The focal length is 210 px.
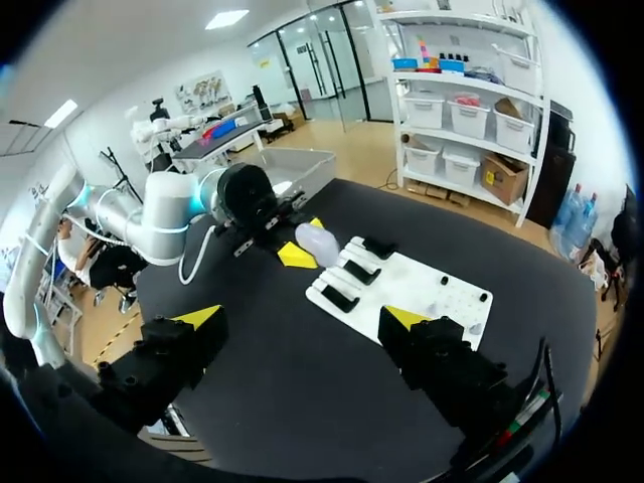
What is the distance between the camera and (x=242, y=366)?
0.939 feet

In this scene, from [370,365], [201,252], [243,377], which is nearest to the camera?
[370,365]

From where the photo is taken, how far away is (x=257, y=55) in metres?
3.583

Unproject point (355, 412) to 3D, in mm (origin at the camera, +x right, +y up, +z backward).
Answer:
(61, -234, -203)

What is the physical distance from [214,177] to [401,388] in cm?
42.2

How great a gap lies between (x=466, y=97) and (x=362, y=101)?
9.084ft

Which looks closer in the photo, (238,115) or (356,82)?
(356,82)

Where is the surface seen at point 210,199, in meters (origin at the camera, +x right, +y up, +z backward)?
(-0.155, 0.055, -0.306)

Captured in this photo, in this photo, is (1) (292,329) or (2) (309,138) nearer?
(1) (292,329)

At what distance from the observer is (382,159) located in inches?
85.71

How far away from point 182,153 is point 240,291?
7.538 feet

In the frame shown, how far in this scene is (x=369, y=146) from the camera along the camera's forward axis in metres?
2.495

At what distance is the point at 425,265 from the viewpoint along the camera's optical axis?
337 mm

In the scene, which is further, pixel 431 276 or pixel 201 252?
pixel 201 252

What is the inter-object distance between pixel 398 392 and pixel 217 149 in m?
1.794

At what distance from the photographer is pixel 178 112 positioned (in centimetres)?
327.1

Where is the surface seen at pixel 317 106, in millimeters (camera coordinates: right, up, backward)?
(163, 2677, -3856)

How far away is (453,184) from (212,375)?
1.810 m

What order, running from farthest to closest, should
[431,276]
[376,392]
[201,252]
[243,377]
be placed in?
[201,252]
[431,276]
[243,377]
[376,392]

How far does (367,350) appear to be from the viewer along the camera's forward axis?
0.265 metres

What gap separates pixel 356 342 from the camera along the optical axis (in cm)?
27.8

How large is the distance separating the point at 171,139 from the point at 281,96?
123.39 inches

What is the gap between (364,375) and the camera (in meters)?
0.239
